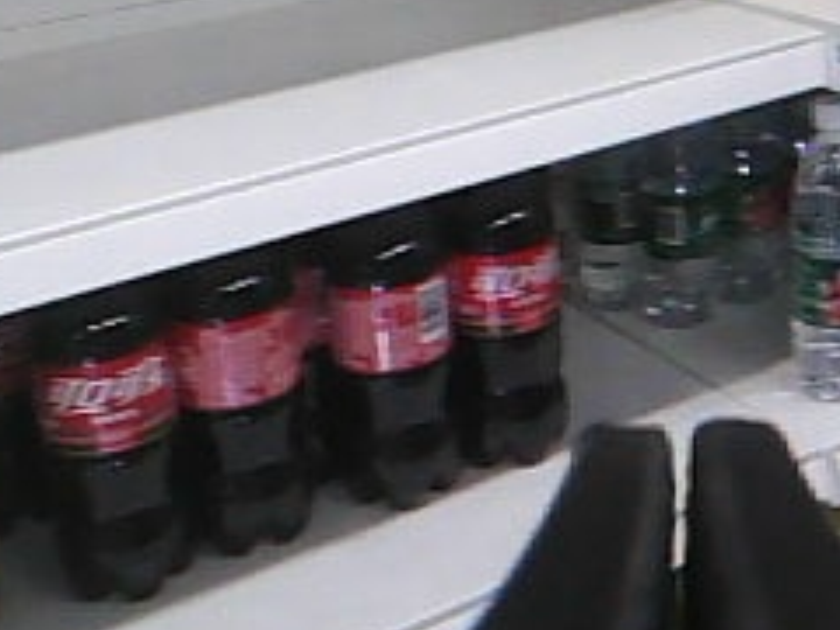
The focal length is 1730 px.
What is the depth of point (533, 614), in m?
0.090
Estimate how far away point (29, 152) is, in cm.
93.8
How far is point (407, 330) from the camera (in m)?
1.094
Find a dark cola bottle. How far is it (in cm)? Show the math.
Pixel: (236, 320)
Endpoints: (181, 407), (303, 398)
Size in pixels = sqrt((303 - 181)^2 + (407 - 398)^2) = 122 px
True size: about 7.4 cm
Depth = focal length * true size / size in pixels = 1730 * 7.4 / 122 = 104.9 cm
